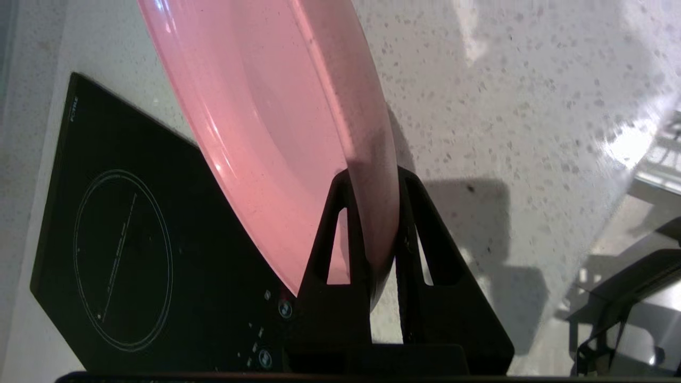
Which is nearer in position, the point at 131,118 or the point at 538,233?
the point at 538,233

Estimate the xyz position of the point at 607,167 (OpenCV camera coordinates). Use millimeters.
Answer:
(127, -14, 164)

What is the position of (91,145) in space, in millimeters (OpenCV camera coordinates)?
(-300, -62, 412)

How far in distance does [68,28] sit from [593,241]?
0.598m

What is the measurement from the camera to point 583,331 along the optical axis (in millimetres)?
172

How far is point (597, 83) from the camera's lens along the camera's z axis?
0.166m

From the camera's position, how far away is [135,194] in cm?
36.2

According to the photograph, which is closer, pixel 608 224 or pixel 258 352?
pixel 608 224

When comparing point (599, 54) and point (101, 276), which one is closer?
point (599, 54)

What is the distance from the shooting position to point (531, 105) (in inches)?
7.10

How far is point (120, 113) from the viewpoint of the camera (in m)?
0.374

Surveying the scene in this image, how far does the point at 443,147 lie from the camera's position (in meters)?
0.203

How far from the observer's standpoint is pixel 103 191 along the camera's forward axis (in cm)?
39.7

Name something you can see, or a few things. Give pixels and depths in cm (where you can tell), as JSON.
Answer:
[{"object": "black cooktop", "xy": [138, 244], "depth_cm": 36.1}, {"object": "pink plate", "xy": [265, 123]}]

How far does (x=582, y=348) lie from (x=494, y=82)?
0.144 meters

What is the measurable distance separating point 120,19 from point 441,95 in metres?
0.376

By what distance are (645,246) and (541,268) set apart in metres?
0.044

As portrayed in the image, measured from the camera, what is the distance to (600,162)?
16.5 centimetres
